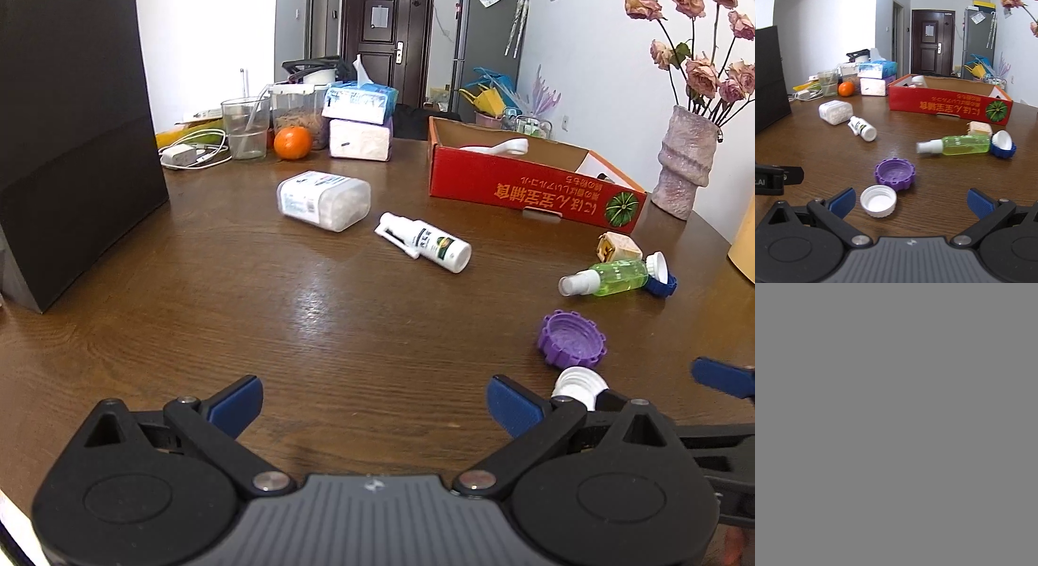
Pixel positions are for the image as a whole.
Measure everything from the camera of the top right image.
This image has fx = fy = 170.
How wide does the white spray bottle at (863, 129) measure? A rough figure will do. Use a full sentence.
A gripper closing on the white spray bottle at (863, 129) needs an opening of about 0.03 meters.
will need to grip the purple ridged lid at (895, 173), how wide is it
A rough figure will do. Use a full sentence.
To grasp the purple ridged lid at (895, 173), the gripper must open about 0.05 meters.
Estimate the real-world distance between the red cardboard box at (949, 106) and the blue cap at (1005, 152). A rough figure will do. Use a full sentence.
A string stretched from the red cardboard box at (949, 106) to the blue cap at (1005, 152) would measure 0.20 meters.
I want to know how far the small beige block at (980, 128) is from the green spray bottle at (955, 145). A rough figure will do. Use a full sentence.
Taking depth into account, the small beige block at (980, 128) and the green spray bottle at (955, 145) are 0.08 meters apart.
